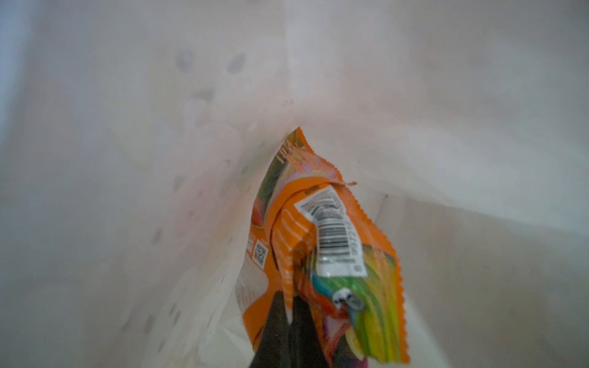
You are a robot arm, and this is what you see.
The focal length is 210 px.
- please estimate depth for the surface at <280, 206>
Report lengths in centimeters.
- 8.8 centimeters
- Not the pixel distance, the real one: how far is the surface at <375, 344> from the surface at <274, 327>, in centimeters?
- 3.2 centimeters
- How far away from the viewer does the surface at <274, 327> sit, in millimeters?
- 69 millimeters
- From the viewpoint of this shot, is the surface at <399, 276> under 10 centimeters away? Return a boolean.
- true
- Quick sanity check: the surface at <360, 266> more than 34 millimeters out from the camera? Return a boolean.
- true
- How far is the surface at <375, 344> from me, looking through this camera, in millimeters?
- 61 millimeters
